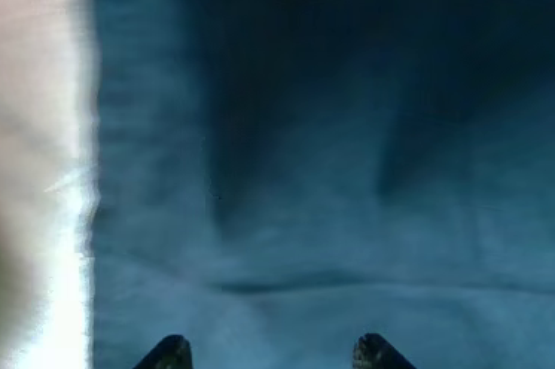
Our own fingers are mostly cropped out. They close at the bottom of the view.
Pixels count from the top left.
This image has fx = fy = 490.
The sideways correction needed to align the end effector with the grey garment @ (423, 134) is 37 millimeters right.
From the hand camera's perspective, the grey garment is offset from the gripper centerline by 32 millimeters up.
